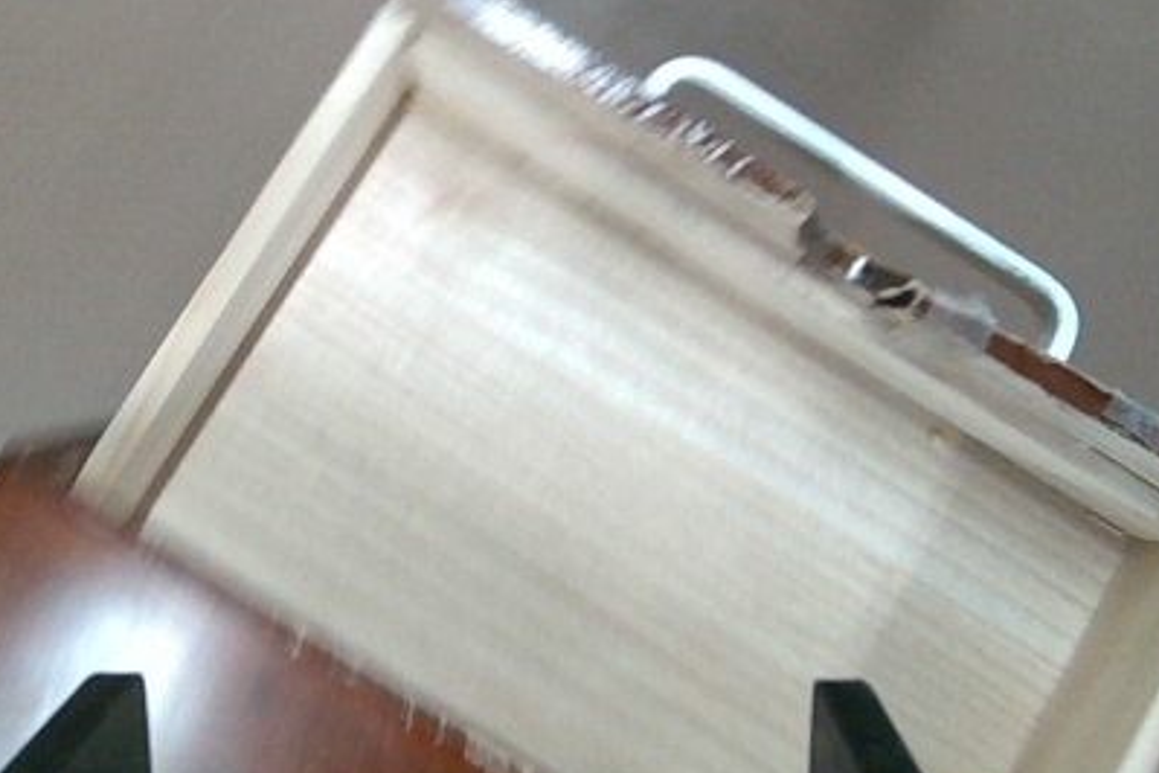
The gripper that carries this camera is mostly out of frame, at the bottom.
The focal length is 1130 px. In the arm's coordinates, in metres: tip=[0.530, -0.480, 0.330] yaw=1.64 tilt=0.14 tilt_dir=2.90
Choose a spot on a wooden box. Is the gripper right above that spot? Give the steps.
Wooden box: pixel (518, 402)
Spot straight below the gripper: (495, 515)
Offset right in the image ~ 0.009 m
Offset up in the image ~ 0.041 m
Image right, in the arm's axes = (cos(yaw), sin(yaw)) = (cos(1.64), sin(1.64)) = (-0.069, 0.998)
Image up, in the arm's axes = (-sin(yaw), cos(yaw)) = (-0.998, -0.069)
Move = offset right * image right + offset up * image up = 0.009 * (-0.069, 0.998) + 0.041 * (-0.998, -0.069) = (-0.042, 0.006) m
New position = tip + move = (0.530, -0.480) + (-0.042, 0.006) = (0.488, -0.474) m
Length of the move = sqrt((-0.042)**2 + 0.006**2) = 0.042 m
Lined up (within 0.02 m)? 0.042 >= 0.02, so no
